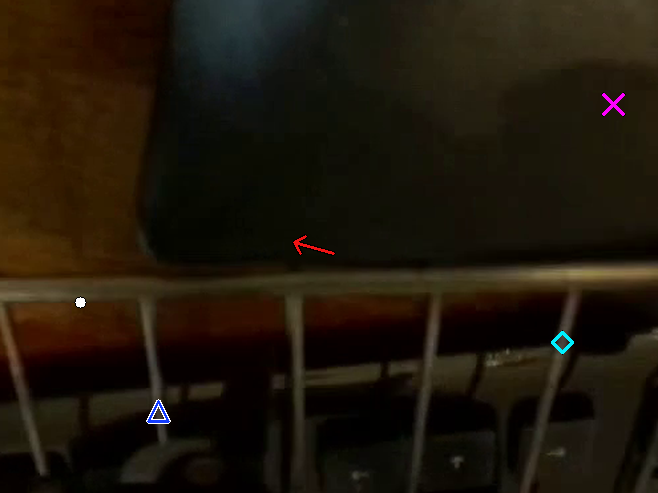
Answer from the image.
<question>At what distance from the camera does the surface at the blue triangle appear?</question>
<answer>roughly 7.2 in</answer>
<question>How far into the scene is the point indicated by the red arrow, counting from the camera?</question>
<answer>roughly 4.9 in</answer>
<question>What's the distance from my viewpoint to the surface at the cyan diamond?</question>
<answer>roughly 7.2 in</answer>
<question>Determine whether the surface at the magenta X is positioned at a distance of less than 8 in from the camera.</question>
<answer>yes</answer>
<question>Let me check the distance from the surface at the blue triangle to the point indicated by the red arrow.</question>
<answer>roughly 2.8 in</answer>
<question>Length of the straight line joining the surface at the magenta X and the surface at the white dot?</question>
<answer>roughly 3.9 in</answer>
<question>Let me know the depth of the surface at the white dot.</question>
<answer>roughly 6.9 in</answer>
